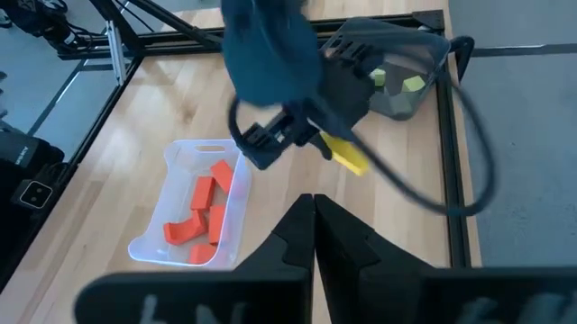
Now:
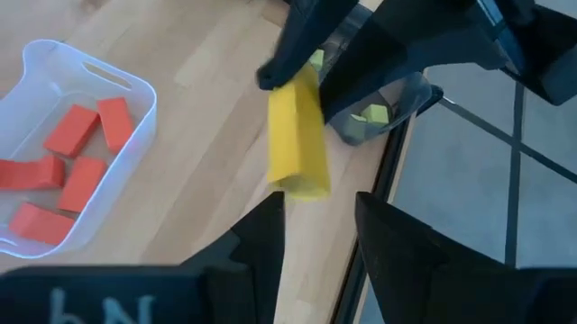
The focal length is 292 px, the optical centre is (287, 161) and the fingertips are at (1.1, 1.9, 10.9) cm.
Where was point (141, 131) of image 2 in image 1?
[239, 176]
